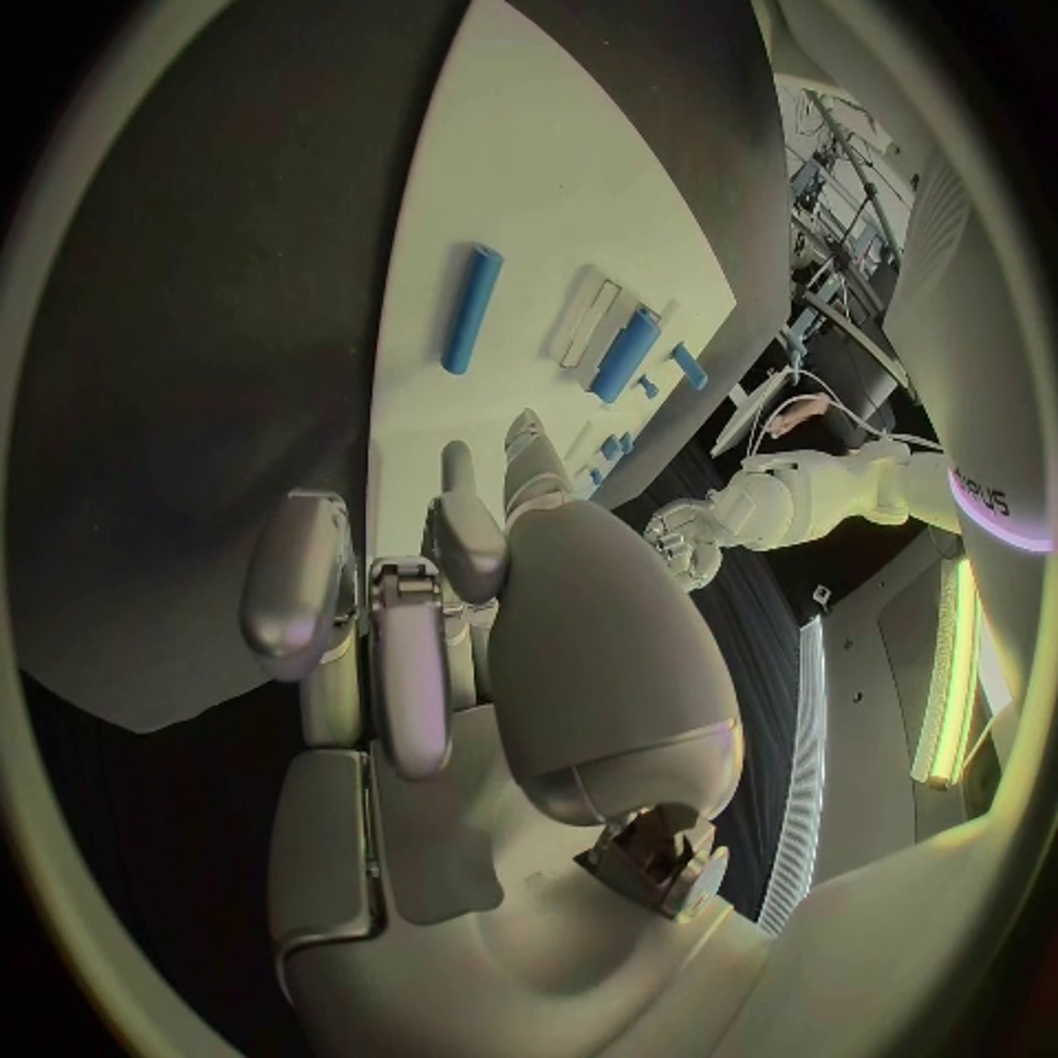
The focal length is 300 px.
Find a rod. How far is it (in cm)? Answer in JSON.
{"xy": [470, 305], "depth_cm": 11.4}
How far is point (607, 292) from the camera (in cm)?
15.2
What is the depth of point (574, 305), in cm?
16.5
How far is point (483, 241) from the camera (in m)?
0.107
